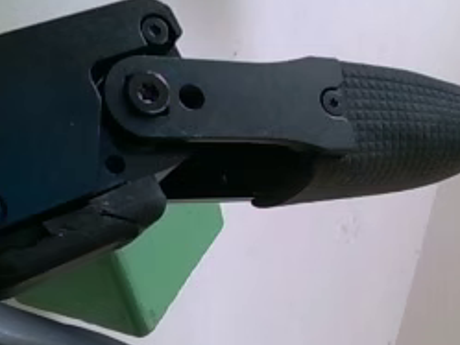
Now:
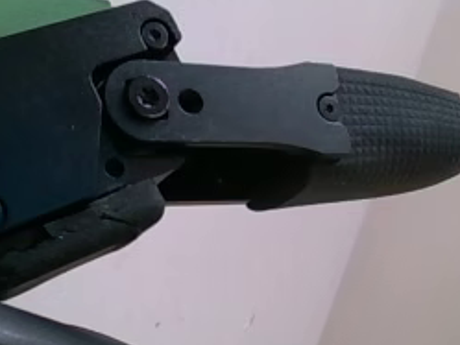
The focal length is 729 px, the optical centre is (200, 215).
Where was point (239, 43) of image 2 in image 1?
hidden
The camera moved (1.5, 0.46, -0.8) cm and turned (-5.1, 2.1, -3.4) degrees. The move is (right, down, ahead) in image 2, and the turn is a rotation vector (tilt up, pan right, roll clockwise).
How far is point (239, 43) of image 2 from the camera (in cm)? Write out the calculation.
Same point in image 1: hidden, so can't triangulate
Estimated depth: about 37.1 cm
